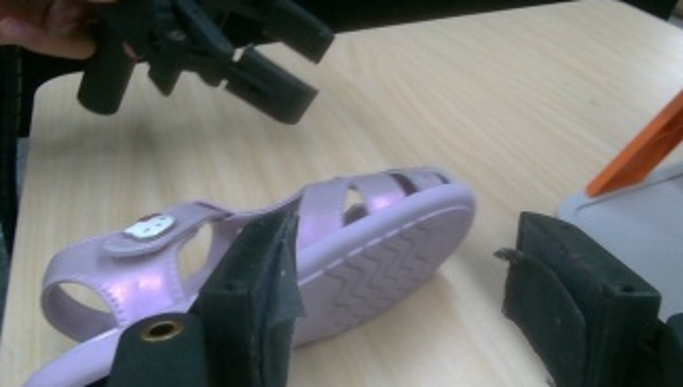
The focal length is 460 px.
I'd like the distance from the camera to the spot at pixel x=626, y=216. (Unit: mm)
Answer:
242 mm
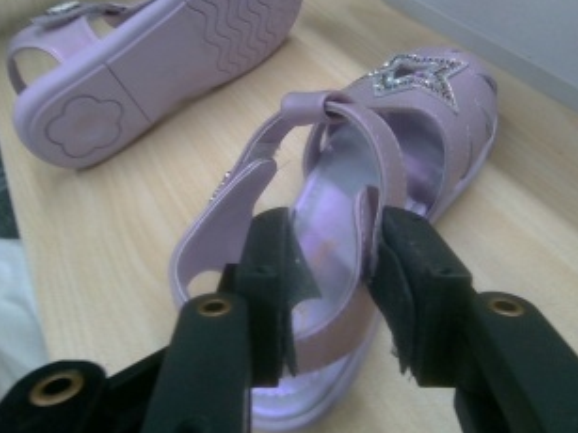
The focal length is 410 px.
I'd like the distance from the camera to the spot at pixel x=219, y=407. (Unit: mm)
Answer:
49 mm
